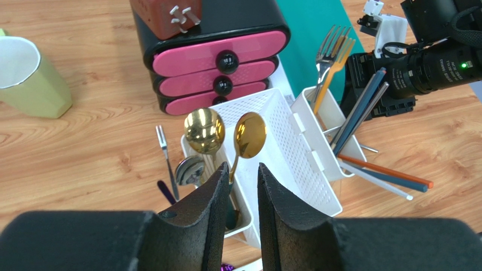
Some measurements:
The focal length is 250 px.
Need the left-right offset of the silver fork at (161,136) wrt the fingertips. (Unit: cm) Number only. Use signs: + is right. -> -14.4
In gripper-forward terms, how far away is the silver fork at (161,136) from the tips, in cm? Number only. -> 18.9
